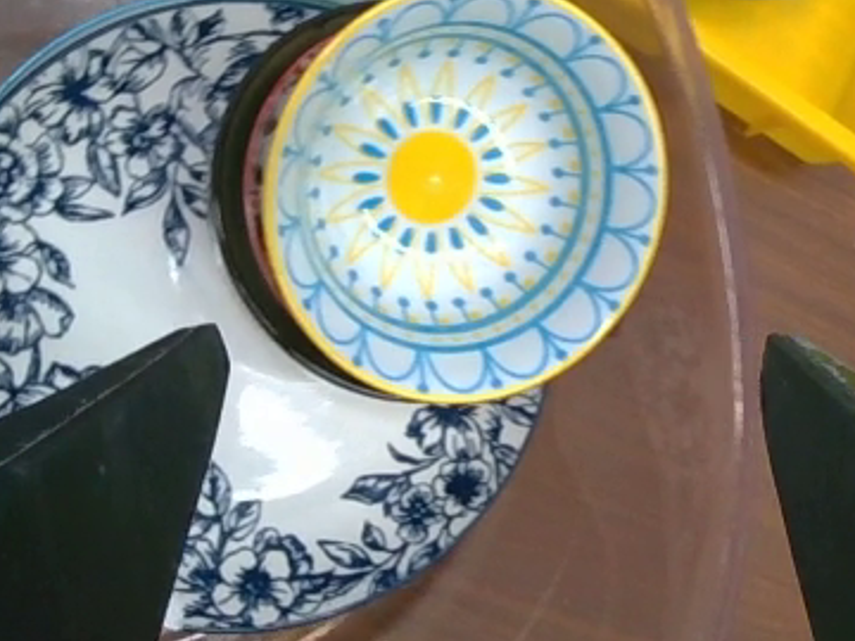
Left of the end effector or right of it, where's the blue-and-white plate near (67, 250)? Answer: Left for the blue-and-white plate near (67, 250).
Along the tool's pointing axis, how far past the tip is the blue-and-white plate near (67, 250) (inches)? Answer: I'd say 4.3 inches.
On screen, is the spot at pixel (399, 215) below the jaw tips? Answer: No.
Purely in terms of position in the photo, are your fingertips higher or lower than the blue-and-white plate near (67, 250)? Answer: In the photo, the fingertips appear lower than the blue-and-white plate near (67, 250).
